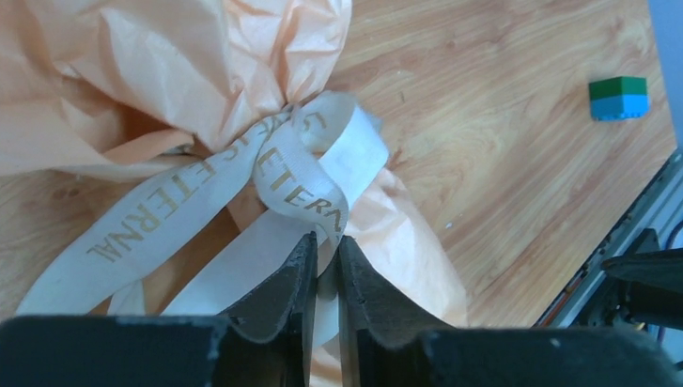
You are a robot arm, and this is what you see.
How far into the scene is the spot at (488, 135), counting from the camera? About 0.343 meters from the camera.
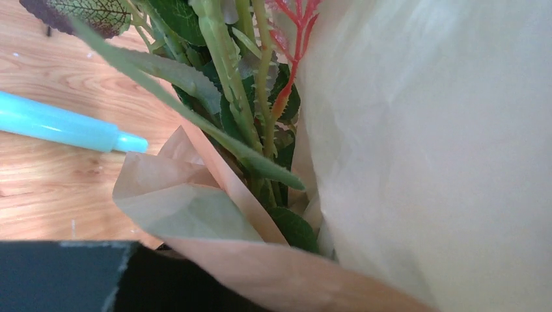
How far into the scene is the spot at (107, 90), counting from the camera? About 0.328 meters from the camera.
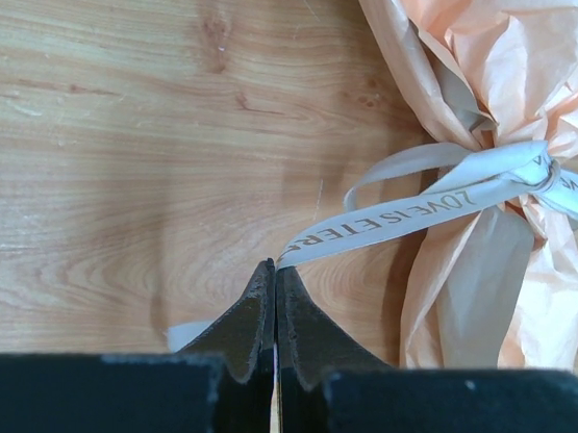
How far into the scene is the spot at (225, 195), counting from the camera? About 0.225 meters from the camera.
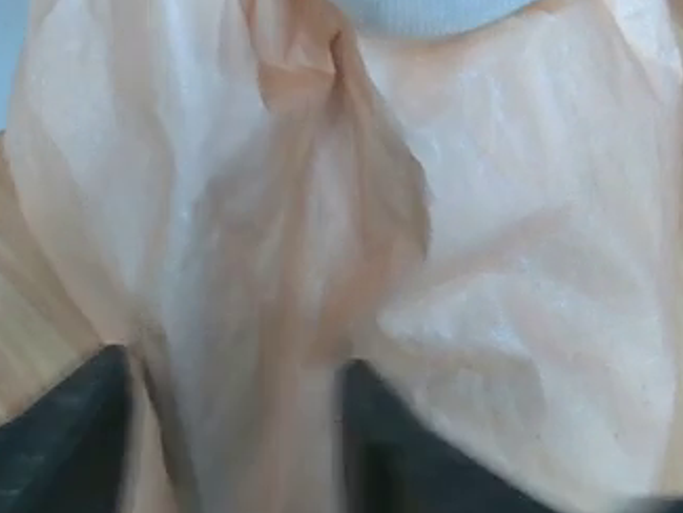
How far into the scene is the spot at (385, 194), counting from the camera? About 0.139 meters from the camera.
